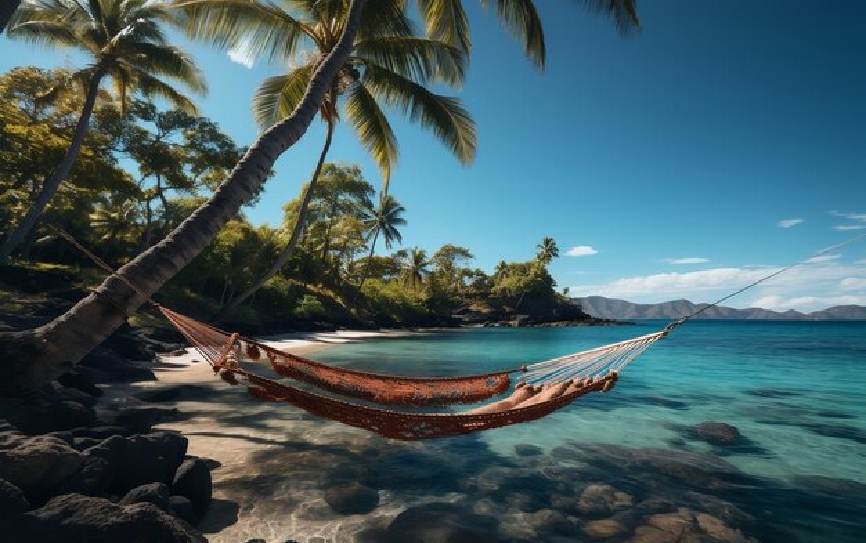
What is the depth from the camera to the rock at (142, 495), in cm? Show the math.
Edges: (120, 500), (169, 507)
Real span across the view ≈ 29.5 cm
Span in the image = √((169 − 120)² + (507 − 500)²) = 49 px
Focal length ≈ 390 px
Depth = focal length × real span / span in the image = 390 × 29.5 / 49 = 234.8 cm
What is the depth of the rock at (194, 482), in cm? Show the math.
Edges: (197, 457), (197, 514)
Real span across the view ≈ 39.1 cm
Span in the image = 514 − 457 = 57 px
Depth = focal length × real span / span in the image = 390 × 39.1 / 57 = 267.5 cm
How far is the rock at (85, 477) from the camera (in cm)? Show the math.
Edges: (58, 487), (108, 486)
Real span across the view ≈ 29.8 cm
Span in the image = √((108 − 58)² + (487 − 486)²) = 50 px
Depth = focal length × real span / span in the image = 390 × 29.8 / 50 = 232.4 cm
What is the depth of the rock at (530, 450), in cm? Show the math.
Edges: (514, 449), (542, 449)
Real span across the view ≈ 32.7 cm
Span in the image = 542 − 514 = 28 px
Depth = focal length × real span / span in the image = 390 × 32.7 / 28 = 455.5 cm
